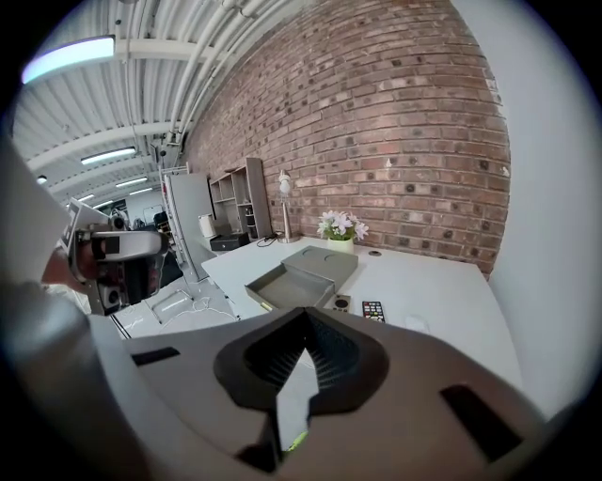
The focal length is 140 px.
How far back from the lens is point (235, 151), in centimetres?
117.8 centimetres
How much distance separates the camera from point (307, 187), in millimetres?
825 millimetres
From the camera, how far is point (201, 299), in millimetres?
1454 millimetres
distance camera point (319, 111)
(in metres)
0.607 metres
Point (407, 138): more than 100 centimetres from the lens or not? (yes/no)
no
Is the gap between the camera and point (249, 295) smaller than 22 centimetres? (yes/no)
no
